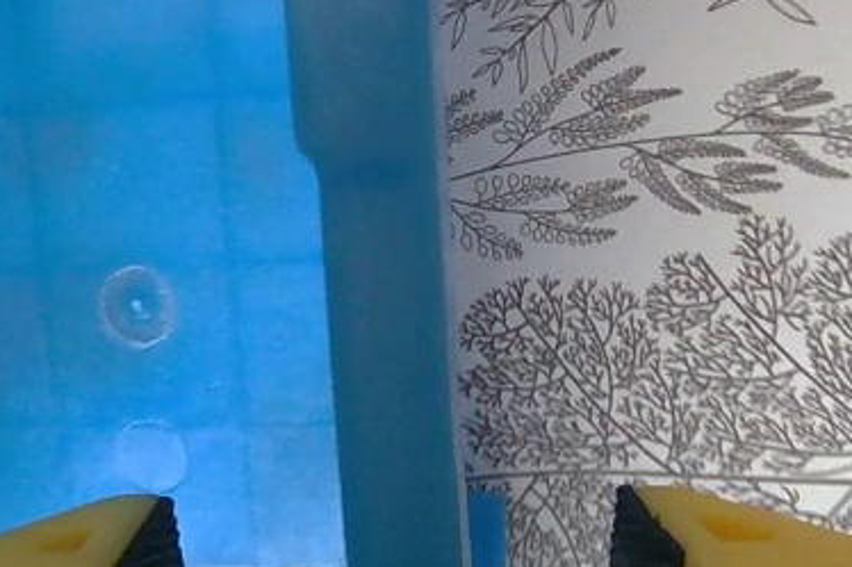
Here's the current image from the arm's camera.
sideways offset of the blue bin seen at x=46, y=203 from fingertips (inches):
left: 2.8
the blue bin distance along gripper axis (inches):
3.9
